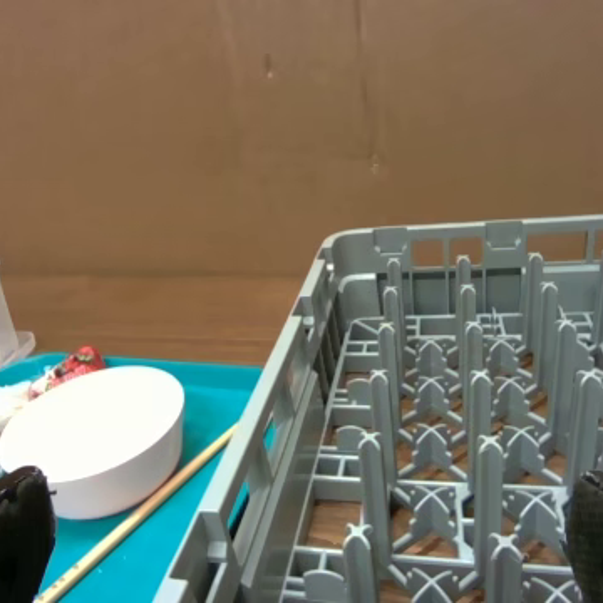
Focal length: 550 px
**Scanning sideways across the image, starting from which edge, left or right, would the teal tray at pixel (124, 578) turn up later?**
right

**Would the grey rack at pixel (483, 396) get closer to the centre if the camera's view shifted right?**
yes

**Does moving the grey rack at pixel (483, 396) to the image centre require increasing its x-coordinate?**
no

